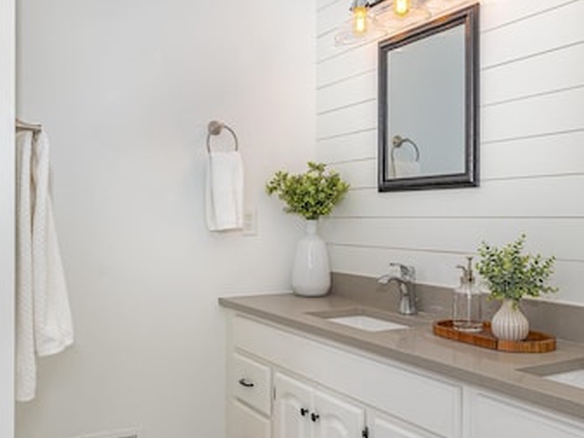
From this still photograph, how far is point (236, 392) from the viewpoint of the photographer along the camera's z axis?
258 cm

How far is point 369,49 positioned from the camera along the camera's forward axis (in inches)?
104

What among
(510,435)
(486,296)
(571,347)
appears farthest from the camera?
(486,296)

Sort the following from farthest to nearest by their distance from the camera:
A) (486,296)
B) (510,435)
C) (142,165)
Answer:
(142,165) > (486,296) > (510,435)

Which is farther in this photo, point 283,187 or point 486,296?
point 283,187

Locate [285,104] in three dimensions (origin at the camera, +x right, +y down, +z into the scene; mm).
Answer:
(-38, -547, 2855)

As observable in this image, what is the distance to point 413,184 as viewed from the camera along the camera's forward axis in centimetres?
238

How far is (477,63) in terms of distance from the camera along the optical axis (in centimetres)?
213

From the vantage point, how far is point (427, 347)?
173cm

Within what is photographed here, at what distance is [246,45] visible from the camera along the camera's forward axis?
275cm

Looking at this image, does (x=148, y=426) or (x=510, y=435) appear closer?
(x=510, y=435)

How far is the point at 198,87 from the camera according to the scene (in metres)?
2.62

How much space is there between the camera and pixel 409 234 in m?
2.42

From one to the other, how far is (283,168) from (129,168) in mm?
753

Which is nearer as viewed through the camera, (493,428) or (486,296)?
(493,428)

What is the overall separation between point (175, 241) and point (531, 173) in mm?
1432

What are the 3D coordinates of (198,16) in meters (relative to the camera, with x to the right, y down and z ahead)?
(-0.42, -0.90, 2.63)

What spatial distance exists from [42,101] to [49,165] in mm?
370

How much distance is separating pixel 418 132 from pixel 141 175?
3.78 ft

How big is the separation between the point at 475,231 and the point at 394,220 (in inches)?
16.8

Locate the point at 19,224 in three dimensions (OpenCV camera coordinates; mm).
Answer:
(-854, 16, 1808)

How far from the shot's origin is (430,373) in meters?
1.60

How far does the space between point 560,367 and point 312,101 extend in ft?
5.83
